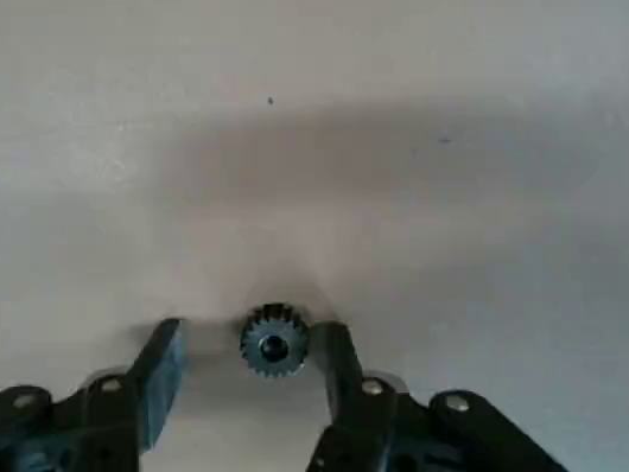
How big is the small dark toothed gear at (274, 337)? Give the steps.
True size ~ 2.3 cm
Edges: (274, 303), (274, 376)
Size in pixels = 376 - 303 = 73 px
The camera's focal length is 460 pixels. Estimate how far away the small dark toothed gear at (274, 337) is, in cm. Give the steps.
Depth = focal length * true size / size in pixels = 460 * 2.3 / 73 = 14.5 cm
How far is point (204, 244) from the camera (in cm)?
15.2
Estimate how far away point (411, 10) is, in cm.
14.3
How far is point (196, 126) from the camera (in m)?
0.148
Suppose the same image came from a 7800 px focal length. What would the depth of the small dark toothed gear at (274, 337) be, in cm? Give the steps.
Depth = focal length * true size / size in pixels = 7800 * 2.3 / 73 = 245.8 cm
